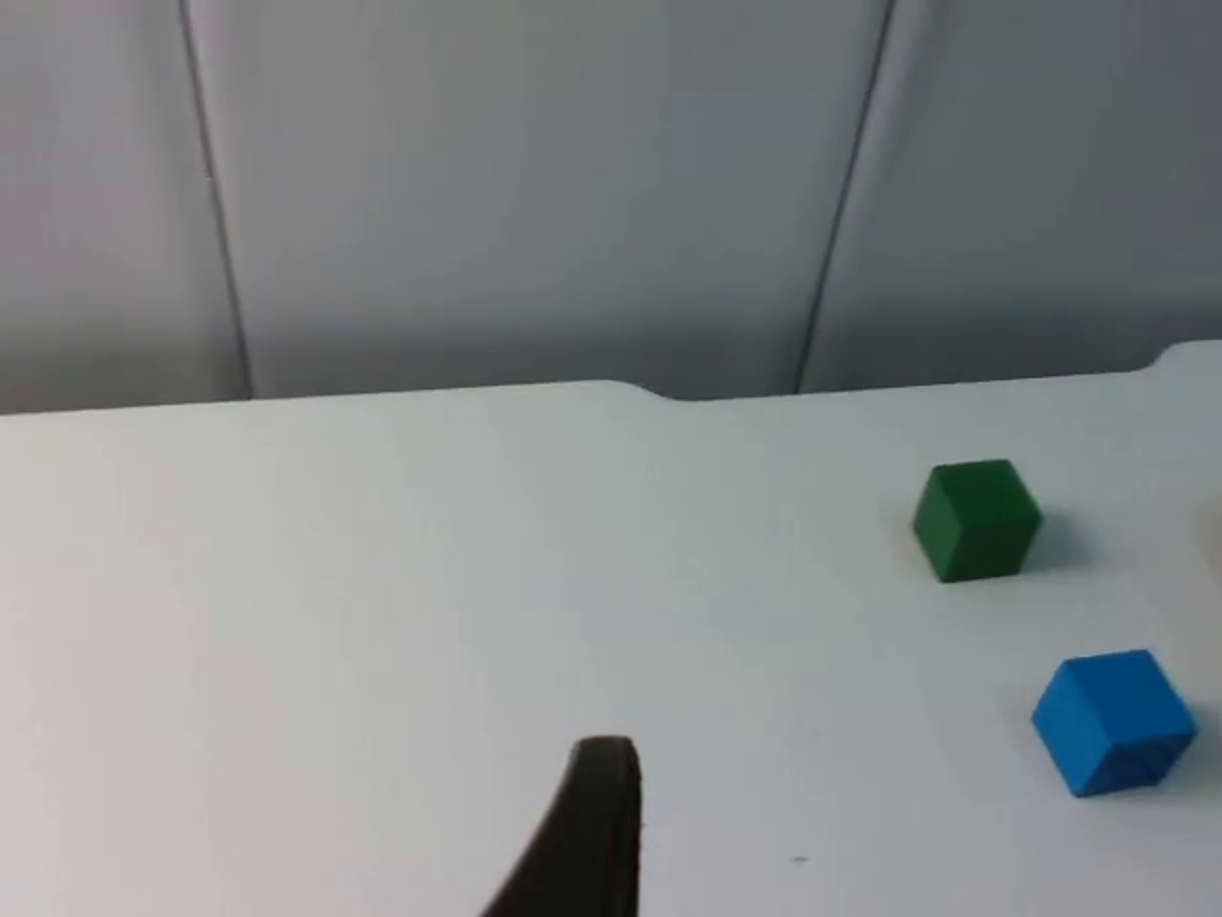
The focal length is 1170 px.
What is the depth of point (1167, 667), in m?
0.658
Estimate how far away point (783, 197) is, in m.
0.796
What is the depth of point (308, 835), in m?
0.556
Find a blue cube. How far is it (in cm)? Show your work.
Location: (1112, 719)
Opposite edges: (1078, 657), (1149, 786)
Span in the image = √((1149 - 1078)² + (786 - 657)²) = 147 px
Physical span ≈ 7.4 cm
Distance = focal length · physical span / span in the image = 1170 · 7.4 / 147 = 58.9 cm
